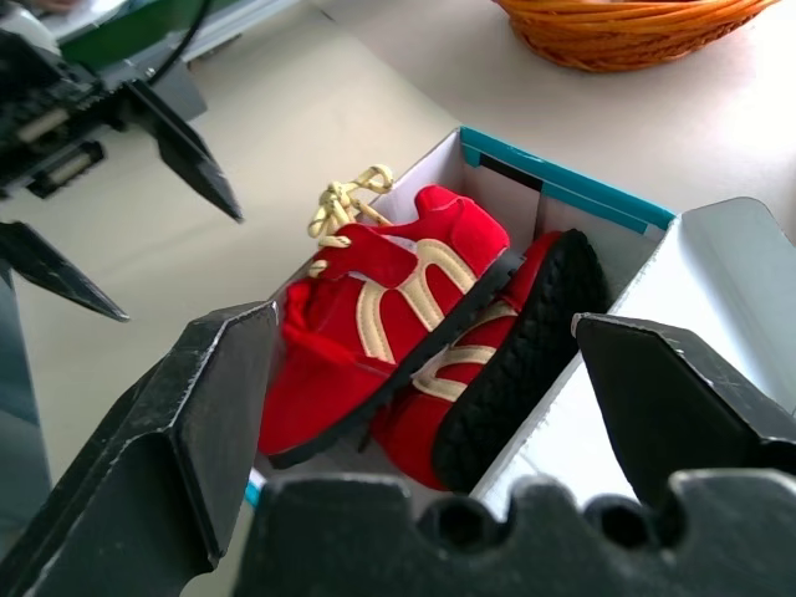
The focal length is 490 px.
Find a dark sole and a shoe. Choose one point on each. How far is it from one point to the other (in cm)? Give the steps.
Dark sole: at (537, 348), depth ≈ 23.6 cm
Shoe: at (468, 401), depth ≈ 22.4 cm
Offset in the image plane ≈ 4.2 cm
Depth offset = 23.6 − 22.4 = 1.2 cm
Straight-line distance = √(offset in the image plane² + depth offset²) = √(4.2² + 1.2²) = 4.4 cm
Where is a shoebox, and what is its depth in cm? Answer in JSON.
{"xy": [529, 193], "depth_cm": 27.3}
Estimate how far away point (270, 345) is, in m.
0.10
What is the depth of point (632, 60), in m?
0.37
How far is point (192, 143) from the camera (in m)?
0.25
